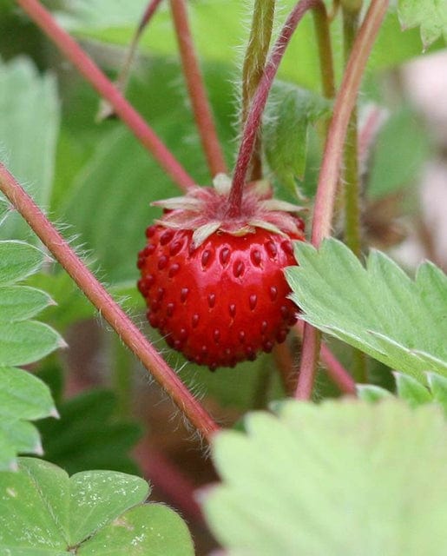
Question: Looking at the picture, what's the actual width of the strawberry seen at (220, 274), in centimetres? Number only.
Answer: 1.2

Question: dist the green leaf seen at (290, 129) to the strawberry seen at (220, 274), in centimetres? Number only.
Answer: 1.9

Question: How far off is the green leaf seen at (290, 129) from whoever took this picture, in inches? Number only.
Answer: 4.9

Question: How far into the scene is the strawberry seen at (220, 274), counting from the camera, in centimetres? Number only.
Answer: 11.1

